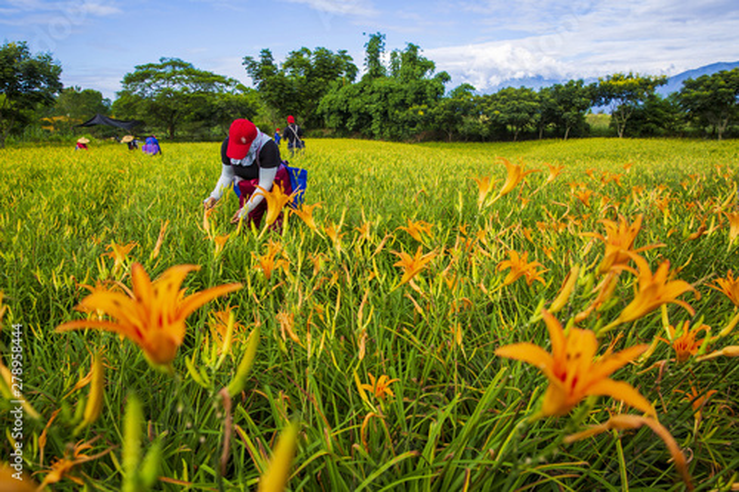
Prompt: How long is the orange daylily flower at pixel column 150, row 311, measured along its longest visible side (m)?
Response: 0.120 meters

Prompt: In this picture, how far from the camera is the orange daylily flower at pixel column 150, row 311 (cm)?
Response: 26.7 centimeters

